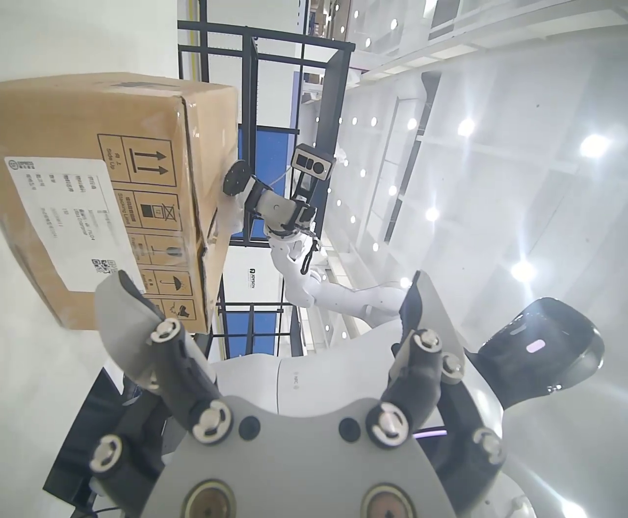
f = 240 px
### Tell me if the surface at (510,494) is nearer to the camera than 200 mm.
Nope

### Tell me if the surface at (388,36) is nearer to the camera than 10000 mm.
Yep

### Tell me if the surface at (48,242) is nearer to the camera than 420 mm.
Yep

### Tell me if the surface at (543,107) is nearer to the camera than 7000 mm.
Yep

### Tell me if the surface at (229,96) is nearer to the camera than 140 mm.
Nope

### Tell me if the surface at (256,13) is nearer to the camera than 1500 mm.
Nope

